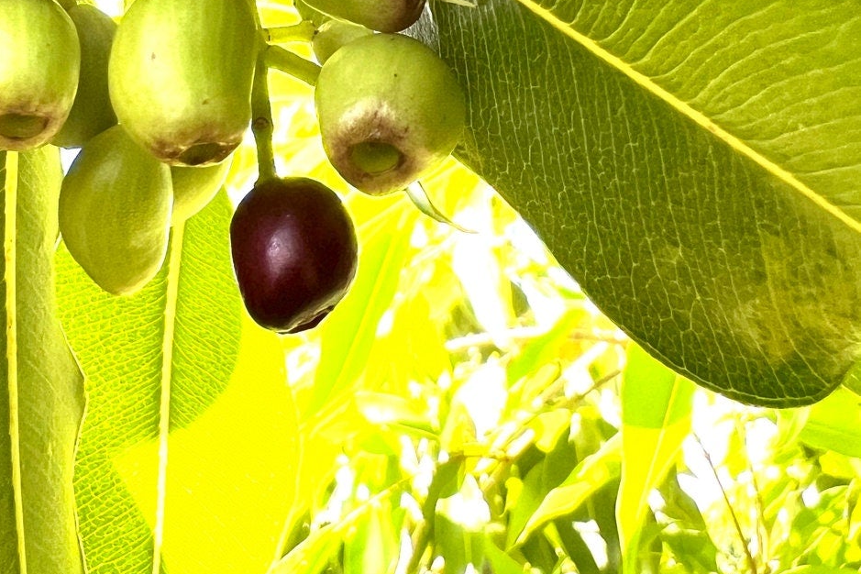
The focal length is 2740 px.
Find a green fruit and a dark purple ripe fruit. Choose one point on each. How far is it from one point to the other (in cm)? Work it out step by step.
Green fruit: at (186, 69), depth ≈ 26.7 cm
Dark purple ripe fruit: at (292, 252), depth ≈ 29.0 cm
Gap across the image ≈ 2.2 cm
Depth gap = 29.0 - 26.7 = 2.3 cm
Total distance = √(gap across the image² + depth gap²) = √(2.2² + 2.3²) = 3.2 cm
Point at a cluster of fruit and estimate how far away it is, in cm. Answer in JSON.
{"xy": [168, 29], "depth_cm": 26.9}
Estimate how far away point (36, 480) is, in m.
0.347
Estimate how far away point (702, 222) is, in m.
0.277
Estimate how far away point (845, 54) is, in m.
0.245
